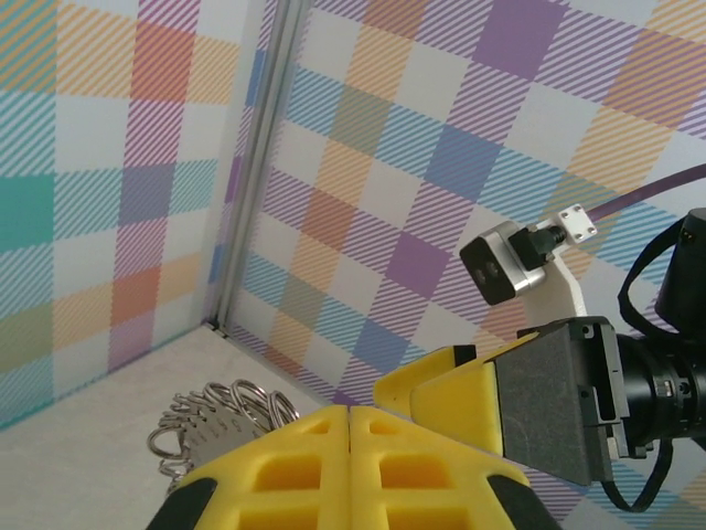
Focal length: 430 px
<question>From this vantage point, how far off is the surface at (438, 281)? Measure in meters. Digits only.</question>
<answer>0.700</answer>
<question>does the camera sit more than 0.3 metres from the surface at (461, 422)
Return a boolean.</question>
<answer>false</answer>
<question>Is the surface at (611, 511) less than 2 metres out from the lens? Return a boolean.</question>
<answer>true</answer>
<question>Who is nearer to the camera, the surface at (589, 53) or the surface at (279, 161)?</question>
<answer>surface at (589, 53)</answer>
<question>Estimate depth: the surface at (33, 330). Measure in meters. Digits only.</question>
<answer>0.555</answer>
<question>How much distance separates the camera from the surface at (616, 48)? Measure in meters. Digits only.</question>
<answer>0.511</answer>
